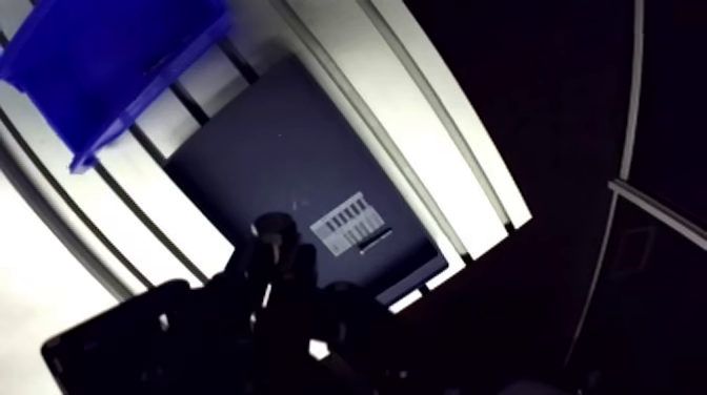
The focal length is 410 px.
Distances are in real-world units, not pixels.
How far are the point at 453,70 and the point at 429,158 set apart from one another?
3.166 feet

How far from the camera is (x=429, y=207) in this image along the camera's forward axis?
344 millimetres

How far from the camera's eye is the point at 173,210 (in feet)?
1.03

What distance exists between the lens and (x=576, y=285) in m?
1.62

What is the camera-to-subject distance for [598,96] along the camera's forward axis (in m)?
1.26

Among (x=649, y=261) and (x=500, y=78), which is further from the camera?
(x=649, y=261)

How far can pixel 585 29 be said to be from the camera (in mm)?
1149

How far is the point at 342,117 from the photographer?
0.28 meters

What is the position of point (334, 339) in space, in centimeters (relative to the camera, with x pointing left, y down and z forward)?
(0.5, 4.2, 12.4)

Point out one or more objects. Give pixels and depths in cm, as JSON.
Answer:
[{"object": "dark flat tray", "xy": [276, 147], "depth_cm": 29.7}, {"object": "white barcode label", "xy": [354, 223], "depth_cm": 32.9}]

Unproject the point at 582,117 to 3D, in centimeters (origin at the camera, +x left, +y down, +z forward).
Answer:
(-86.1, -33.8, 128.5)

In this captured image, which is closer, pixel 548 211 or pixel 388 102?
pixel 388 102

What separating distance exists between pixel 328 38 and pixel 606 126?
1.47 metres

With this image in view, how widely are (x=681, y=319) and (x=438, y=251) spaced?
2237 millimetres

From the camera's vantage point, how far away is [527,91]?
121.9cm

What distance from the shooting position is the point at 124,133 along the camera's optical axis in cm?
28.4

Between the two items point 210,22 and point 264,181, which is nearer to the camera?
point 210,22

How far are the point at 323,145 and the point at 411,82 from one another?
0.271 feet
